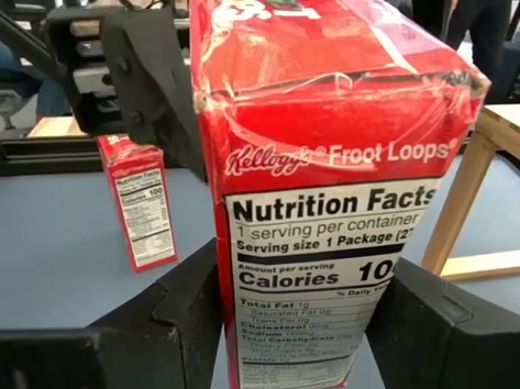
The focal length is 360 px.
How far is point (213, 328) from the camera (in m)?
0.079
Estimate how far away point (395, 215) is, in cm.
6.4
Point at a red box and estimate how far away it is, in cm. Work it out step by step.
Position in the image: (132, 160)
Opposite edges: (116, 205), (166, 192)
Span in the image = √((166 − 116)² + (205 − 192)²) = 52 px
True span ≈ 4.0 cm
Distance from the camera = focal length × true span / span in the image = 360 × 4.0 / 52 = 27.7 cm
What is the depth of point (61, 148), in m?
0.493
